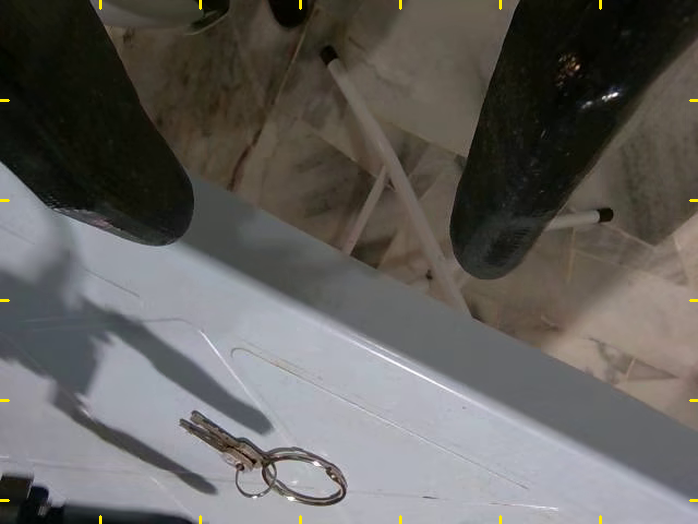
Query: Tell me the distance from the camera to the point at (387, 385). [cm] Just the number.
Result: 17.2
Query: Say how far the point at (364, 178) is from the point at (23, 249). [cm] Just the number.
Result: 77.8
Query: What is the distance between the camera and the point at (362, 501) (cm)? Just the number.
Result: 22.4
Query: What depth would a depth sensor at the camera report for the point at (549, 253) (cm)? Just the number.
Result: 90.7
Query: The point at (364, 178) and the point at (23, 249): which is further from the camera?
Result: point at (364, 178)
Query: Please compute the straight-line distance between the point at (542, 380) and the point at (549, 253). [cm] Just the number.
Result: 80.2
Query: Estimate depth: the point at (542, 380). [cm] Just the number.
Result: 17.9
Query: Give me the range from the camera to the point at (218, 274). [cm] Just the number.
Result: 15.9
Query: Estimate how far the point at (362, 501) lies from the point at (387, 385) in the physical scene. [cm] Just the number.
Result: 8.9
